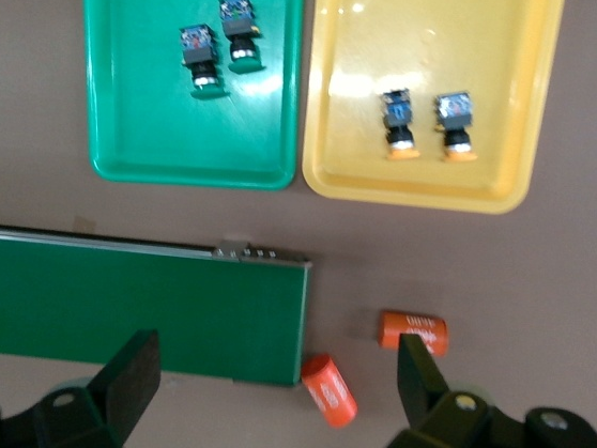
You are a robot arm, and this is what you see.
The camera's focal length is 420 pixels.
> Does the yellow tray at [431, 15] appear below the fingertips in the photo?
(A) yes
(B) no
(B) no
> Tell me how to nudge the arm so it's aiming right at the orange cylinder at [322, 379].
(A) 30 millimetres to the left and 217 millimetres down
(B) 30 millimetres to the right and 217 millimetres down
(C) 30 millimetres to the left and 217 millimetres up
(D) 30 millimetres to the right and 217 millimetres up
(B) 30 millimetres to the right and 217 millimetres down
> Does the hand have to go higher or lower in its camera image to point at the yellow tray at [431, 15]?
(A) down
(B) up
(B) up
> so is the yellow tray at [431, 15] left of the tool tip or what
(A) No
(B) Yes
(A) No
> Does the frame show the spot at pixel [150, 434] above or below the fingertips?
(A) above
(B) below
(B) below
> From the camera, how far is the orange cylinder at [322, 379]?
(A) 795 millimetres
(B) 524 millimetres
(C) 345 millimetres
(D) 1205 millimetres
(B) 524 millimetres
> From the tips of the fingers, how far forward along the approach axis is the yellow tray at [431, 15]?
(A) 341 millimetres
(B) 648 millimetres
(A) 341 millimetres
